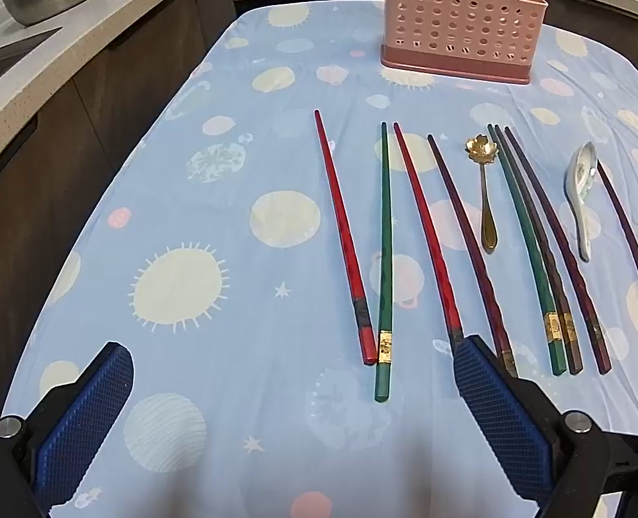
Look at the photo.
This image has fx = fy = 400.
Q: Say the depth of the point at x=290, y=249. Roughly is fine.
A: 26 cm
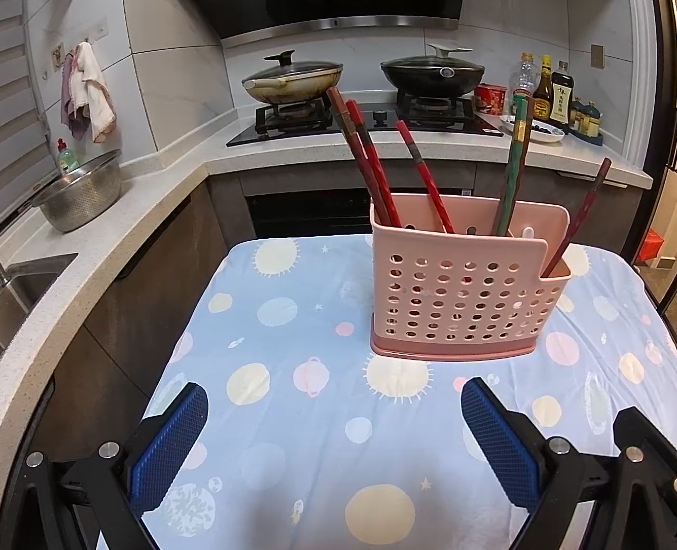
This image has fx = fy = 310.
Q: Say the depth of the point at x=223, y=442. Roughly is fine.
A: 24 cm
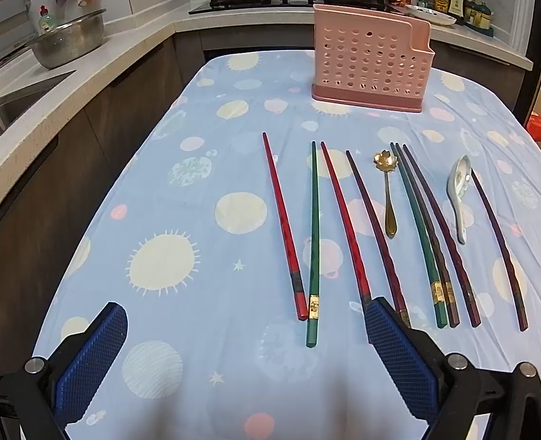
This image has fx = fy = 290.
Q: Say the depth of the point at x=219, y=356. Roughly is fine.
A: 19 cm
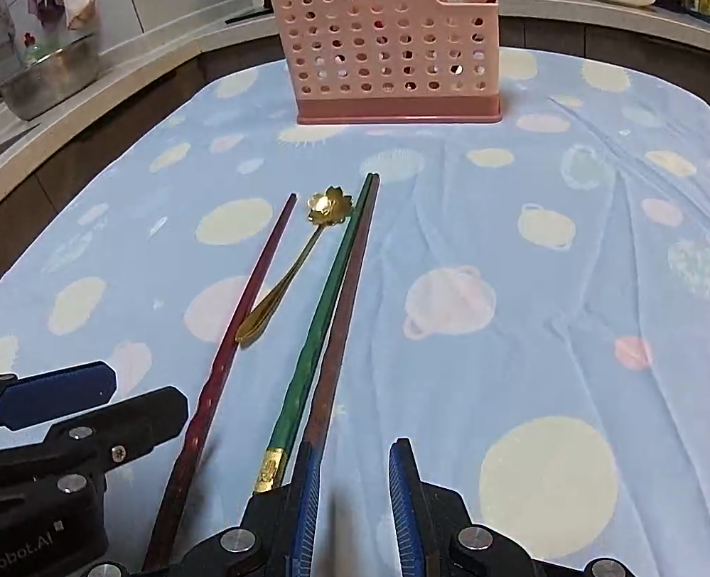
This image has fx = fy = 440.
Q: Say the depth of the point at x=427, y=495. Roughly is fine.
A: 9 cm
